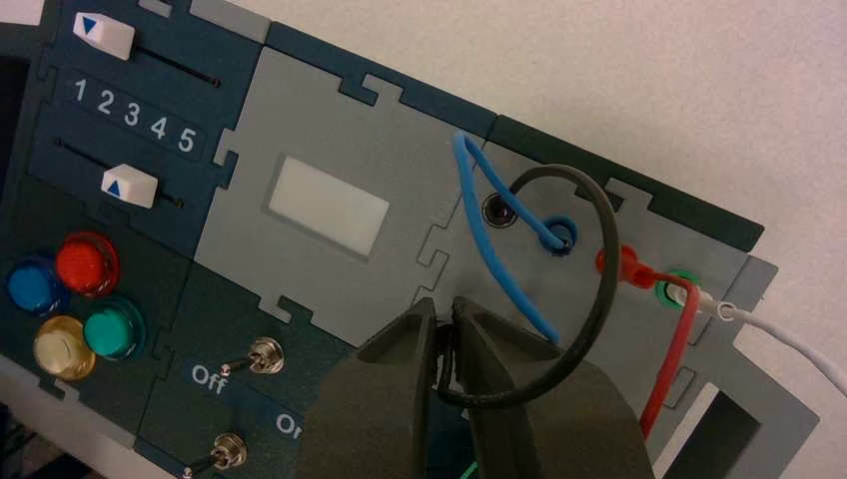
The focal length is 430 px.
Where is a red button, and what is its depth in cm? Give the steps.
Position in the image: (86, 258)
Edges: (56, 263), (118, 263)
Apparent size = 118 − 56 = 62 px
True size ≈ 2.7 cm
Depth = focal length × true size / apparent size = 430 × 2.7 / 62 = 18.7 cm
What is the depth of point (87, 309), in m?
0.21
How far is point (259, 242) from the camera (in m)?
0.18
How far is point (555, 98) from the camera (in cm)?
21.3
